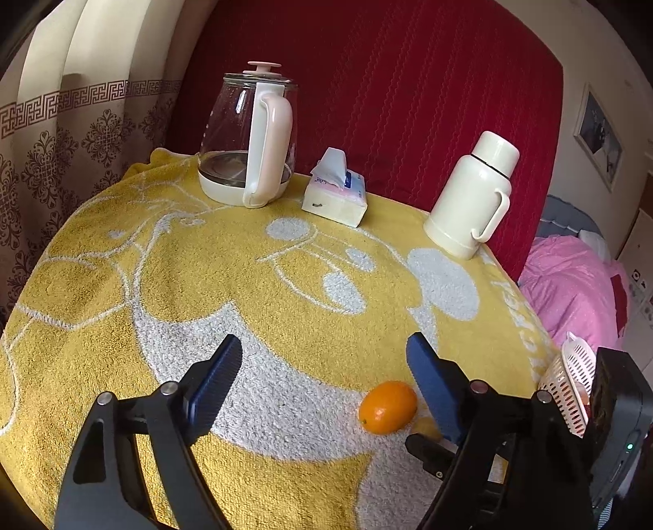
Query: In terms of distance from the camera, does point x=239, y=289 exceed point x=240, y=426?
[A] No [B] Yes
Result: B
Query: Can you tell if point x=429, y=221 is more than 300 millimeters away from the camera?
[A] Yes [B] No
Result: A
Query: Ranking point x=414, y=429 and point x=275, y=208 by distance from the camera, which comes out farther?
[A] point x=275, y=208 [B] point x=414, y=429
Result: A
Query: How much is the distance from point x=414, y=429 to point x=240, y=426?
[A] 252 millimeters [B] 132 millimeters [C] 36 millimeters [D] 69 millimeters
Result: B
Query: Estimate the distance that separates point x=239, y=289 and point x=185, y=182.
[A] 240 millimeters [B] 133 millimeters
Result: A
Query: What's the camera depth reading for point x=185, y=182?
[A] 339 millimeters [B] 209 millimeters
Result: A
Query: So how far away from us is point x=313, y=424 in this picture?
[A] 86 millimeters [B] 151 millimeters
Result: B
